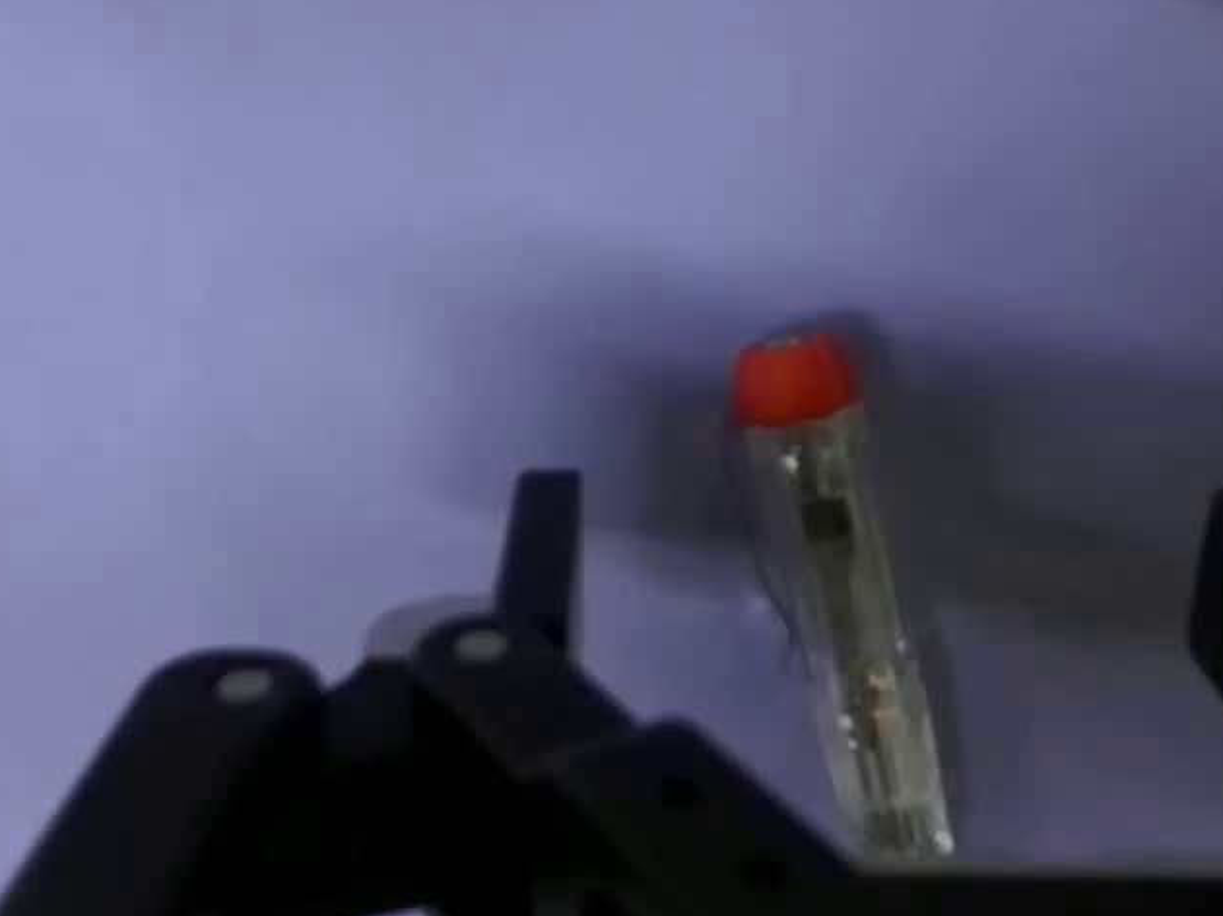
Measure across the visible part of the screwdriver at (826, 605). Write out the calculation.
True size ≈ 1.5 cm
Edge pixels: (783, 616), (894, 589)
Apparent size = √((894 - 783)² + (616 - 589)²) = 114 px
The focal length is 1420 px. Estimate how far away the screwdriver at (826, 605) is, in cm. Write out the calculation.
Distance = focal length × true size / apparent size = 1420 × 1.5 / 114 = 18.7 cm
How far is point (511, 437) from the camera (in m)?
0.187
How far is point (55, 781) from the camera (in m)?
0.198
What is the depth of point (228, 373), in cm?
18.6
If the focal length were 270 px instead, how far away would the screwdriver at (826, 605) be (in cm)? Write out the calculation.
Distance = focal length × true size / apparent size = 270 × 1.5 / 114 = 3.6 cm
